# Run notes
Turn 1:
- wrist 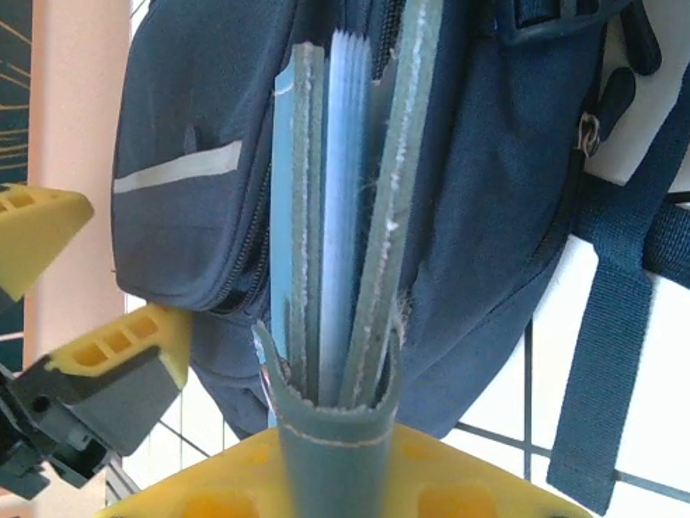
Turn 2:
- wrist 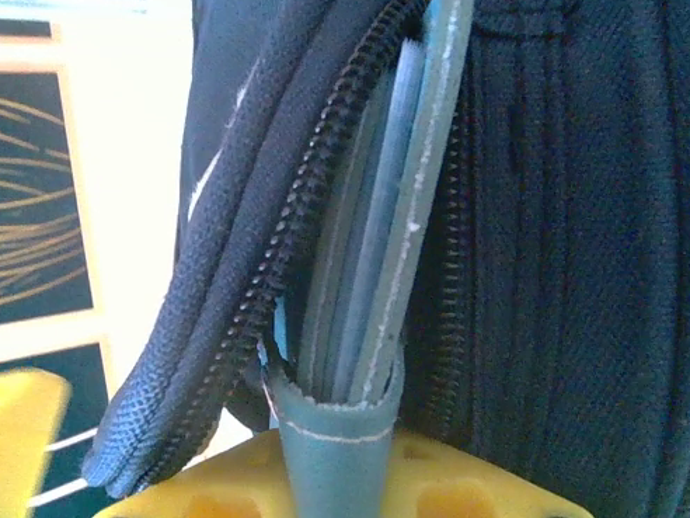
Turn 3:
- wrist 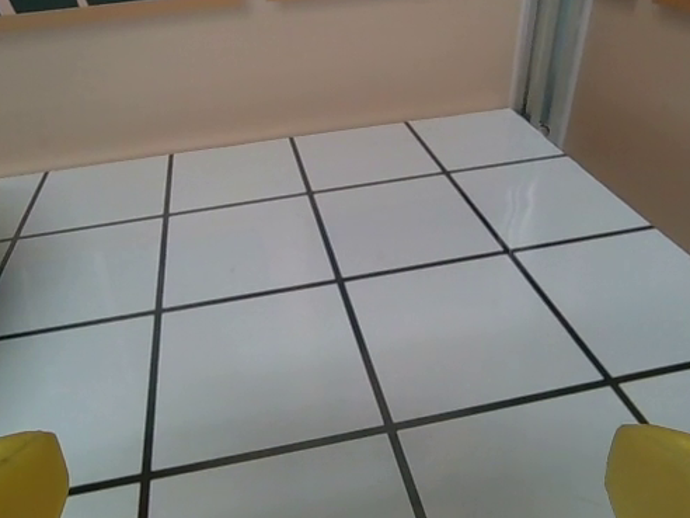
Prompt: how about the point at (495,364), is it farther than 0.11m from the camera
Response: yes

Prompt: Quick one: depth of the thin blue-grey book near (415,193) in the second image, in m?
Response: 0.07

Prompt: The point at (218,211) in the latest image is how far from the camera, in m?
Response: 0.37

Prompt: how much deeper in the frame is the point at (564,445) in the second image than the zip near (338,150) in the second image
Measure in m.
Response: 0.03

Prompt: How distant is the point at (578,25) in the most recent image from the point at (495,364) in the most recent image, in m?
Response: 0.34

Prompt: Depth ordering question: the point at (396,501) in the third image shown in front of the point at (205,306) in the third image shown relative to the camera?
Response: yes

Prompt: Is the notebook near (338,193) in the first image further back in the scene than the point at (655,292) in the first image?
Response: no

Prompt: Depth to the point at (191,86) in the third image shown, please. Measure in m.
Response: 0.46

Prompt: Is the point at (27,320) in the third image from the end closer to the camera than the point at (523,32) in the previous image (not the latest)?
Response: no

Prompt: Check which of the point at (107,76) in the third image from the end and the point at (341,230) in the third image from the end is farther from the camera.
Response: point at (107,76) in the third image from the end

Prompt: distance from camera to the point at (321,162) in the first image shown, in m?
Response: 0.07

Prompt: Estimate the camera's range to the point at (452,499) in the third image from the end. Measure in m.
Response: 0.07

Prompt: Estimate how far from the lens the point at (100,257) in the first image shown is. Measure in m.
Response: 0.76

